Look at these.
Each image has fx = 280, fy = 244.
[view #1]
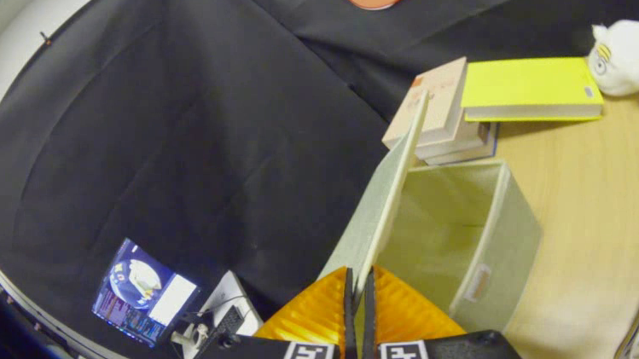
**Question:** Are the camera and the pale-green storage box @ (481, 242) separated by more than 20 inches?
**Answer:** no

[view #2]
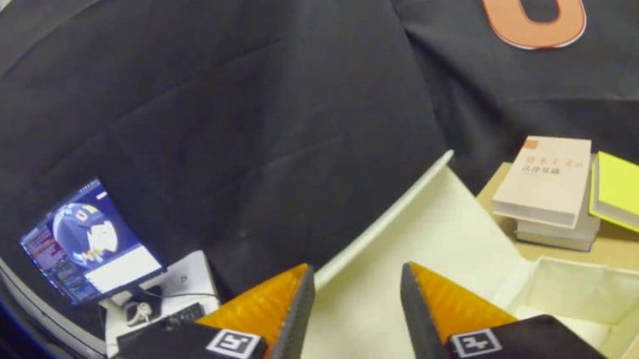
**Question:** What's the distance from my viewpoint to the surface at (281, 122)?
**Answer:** About 29.9 inches from the camera.

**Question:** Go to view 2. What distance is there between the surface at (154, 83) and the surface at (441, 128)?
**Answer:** It comes to 37.0 inches.

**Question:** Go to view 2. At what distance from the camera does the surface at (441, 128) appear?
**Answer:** 34.4 inches or so.

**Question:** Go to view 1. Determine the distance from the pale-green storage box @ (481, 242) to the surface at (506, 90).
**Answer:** About 13.8 inches, straight-line.

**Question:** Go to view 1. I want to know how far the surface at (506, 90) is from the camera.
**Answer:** Estimated at 14.8 inches.

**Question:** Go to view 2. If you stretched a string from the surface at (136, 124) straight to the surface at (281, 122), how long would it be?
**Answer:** My estimate is 17.4 inches.

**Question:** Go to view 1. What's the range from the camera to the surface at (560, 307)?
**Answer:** Close to 7.4 inches.

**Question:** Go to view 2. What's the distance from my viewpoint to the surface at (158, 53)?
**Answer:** The camera is 23.8 inches from the surface at (158, 53).

